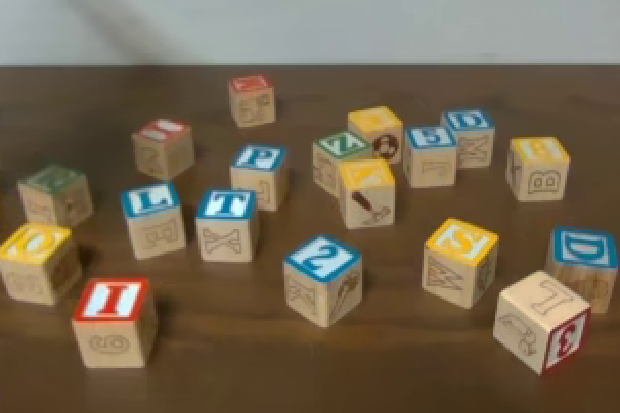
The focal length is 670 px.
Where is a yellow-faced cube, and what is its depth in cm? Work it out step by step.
Pixel: (35, 254)
Edge pixels: (38, 223), (38, 303)
Apparent size = 303 - 223 = 80 px
Physical size ≈ 4.2 cm
Depth = focal length × physical size / apparent size = 670 × 4.2 / 80 = 35.2 cm
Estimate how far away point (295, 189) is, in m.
0.446
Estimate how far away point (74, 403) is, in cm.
29.9
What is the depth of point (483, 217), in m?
0.416
